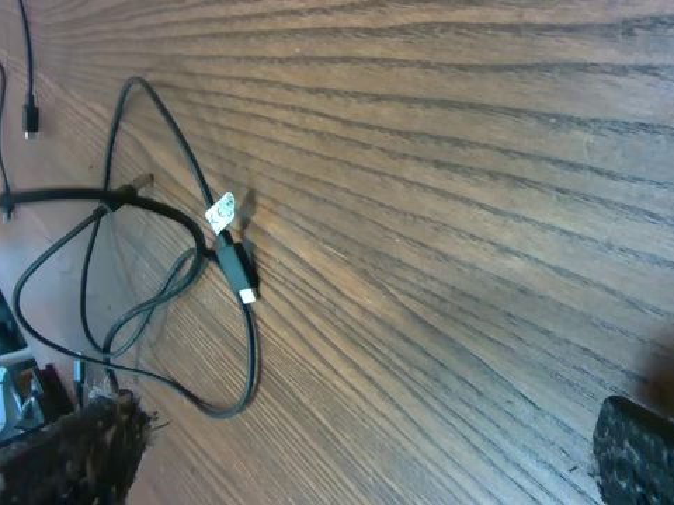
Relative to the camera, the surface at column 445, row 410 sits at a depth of 14 centimetres.
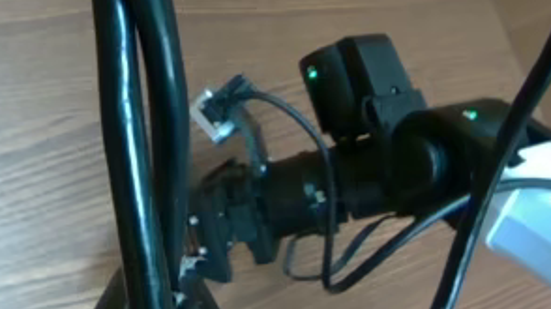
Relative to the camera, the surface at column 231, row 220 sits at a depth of 44 centimetres.
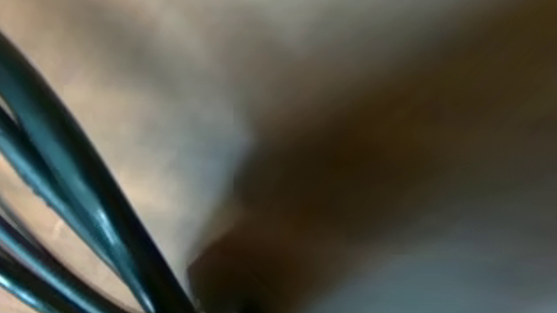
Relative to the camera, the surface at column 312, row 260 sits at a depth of 9 centimetres.
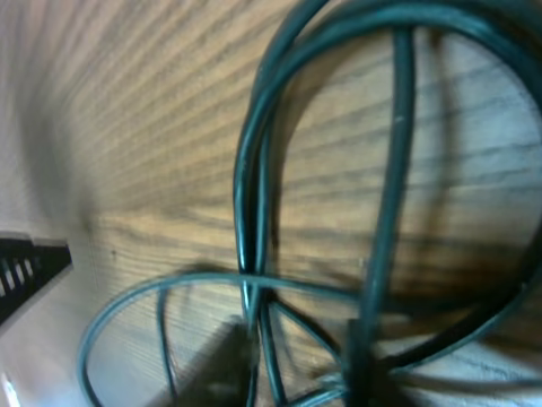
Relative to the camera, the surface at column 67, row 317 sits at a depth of 33 centimetres.
